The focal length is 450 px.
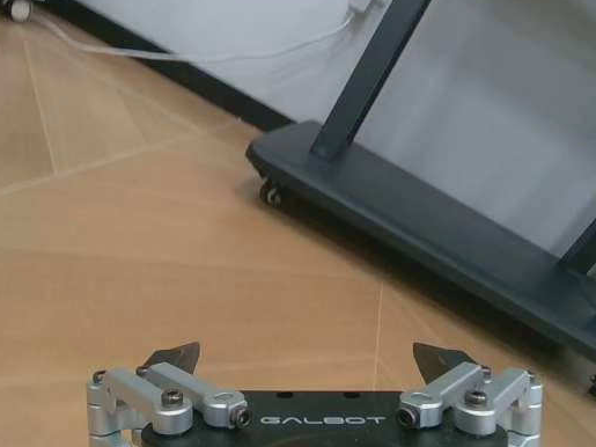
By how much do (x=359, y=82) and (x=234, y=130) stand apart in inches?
13.84

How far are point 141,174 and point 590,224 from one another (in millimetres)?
836

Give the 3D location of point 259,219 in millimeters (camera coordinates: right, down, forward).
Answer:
(-54, -5, 636)

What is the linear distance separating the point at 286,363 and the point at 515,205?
2.550 ft

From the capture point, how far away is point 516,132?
950mm

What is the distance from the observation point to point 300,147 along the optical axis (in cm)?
72.1

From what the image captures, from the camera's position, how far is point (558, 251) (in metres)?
0.988

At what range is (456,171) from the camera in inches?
39.08

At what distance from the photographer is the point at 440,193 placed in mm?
937

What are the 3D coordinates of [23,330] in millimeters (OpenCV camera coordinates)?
(-186, 72, 297)

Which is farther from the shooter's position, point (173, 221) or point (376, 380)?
point (173, 221)

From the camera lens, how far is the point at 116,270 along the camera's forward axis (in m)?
0.396

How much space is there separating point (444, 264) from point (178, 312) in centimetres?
36.6

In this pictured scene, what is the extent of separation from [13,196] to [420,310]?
1.643 ft

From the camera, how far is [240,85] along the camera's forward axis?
1.040m

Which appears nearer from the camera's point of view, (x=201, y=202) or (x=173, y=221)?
(x=173, y=221)

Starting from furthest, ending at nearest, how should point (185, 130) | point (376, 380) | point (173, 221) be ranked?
point (185, 130)
point (173, 221)
point (376, 380)

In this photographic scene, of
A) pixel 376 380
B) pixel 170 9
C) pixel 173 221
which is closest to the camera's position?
pixel 376 380

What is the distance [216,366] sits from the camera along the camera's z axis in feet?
1.157

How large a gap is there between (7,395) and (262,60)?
35.15 inches

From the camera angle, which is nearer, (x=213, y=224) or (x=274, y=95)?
(x=213, y=224)

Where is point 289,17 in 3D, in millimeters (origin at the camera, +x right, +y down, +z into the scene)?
(-18, -433, 977)

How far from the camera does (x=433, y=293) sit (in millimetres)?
695
